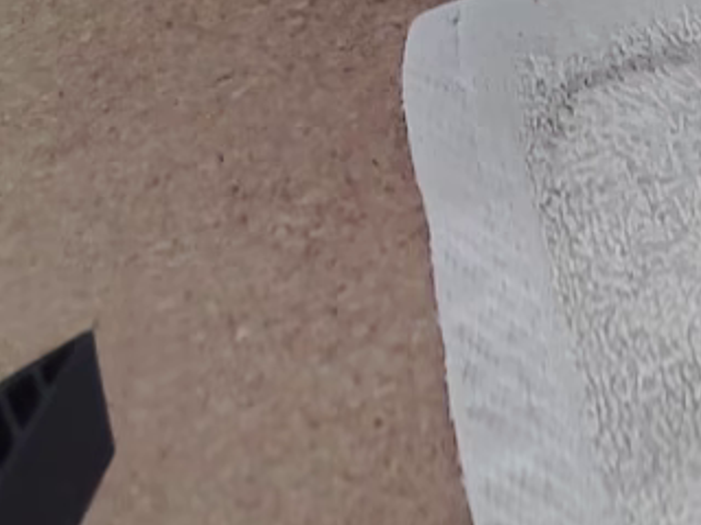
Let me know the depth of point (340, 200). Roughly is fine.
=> 0.18 meters
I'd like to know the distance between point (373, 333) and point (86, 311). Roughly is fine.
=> 0.05 meters
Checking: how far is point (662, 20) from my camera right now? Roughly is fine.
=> 0.18 meters
